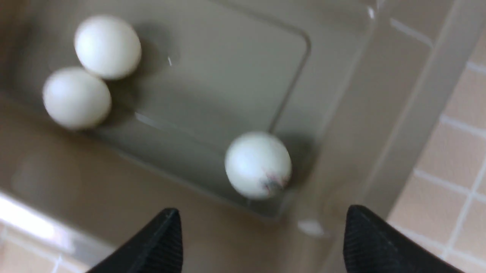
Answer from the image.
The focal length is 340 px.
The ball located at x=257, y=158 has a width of 4.0 cm.
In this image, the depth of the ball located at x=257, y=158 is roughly 20.1 cm.
